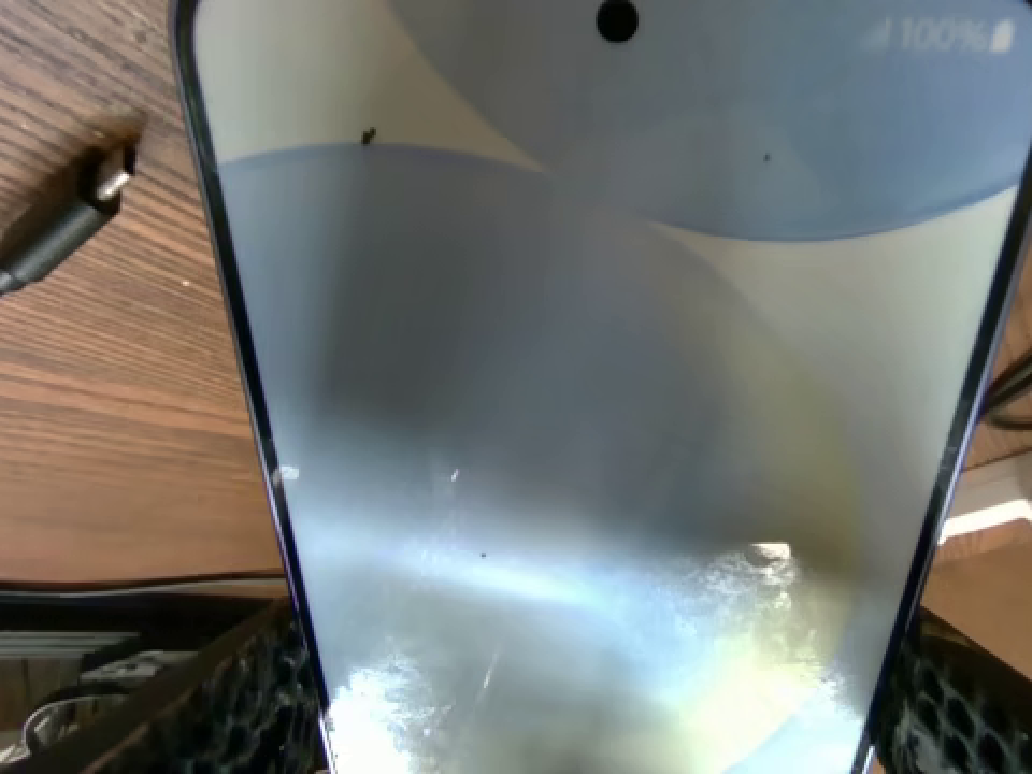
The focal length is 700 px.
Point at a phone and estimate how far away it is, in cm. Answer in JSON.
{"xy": [622, 228], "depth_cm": 6.5}
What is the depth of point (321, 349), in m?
0.071
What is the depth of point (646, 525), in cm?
7.8
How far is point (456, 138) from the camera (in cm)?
6.2
